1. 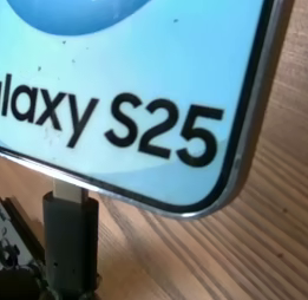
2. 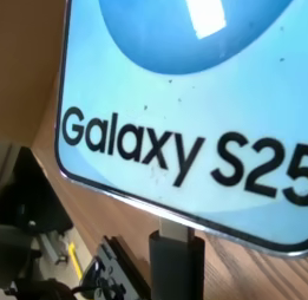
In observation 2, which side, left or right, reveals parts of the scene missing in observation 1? Left
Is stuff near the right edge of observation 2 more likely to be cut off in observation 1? No
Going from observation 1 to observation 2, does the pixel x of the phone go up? Yes
